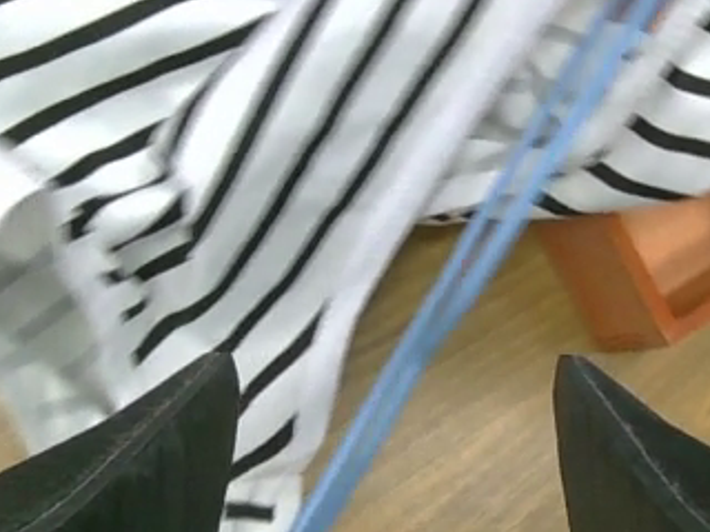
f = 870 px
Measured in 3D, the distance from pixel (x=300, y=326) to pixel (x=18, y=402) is 8 centimeters.
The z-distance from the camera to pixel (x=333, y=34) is 24 centimeters.
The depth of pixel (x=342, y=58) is 24 centimeters.
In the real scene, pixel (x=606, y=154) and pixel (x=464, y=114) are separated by 4 centimeters, point to point.
